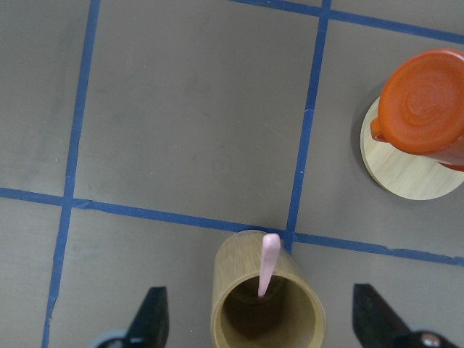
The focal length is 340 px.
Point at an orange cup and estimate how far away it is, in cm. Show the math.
Location: (419, 119)
Opposite edges: (417, 55), (417, 154)
Apparent size = 154 − 55 = 99 px
True size ≈ 6.2 cm
Depth = focal length × true size / apparent size = 340 × 6.2 / 99 = 21.3 cm
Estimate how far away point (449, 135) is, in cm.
19.4
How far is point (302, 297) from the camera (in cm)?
27.2
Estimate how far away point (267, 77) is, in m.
0.353
